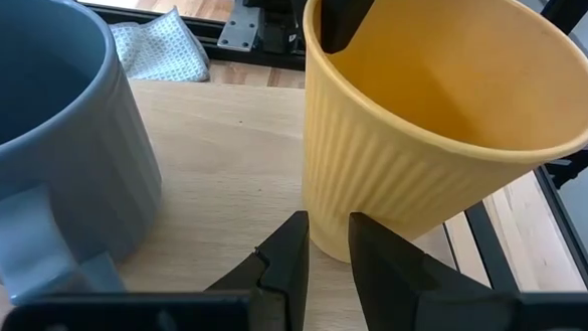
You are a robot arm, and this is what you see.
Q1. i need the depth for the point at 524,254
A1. About 33.8cm.

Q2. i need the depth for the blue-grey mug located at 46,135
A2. About 8.2cm.

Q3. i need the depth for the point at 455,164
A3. About 7.2cm.

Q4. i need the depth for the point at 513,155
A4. About 6.9cm.

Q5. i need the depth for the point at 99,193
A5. About 10.8cm.

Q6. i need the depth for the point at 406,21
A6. About 12.3cm.

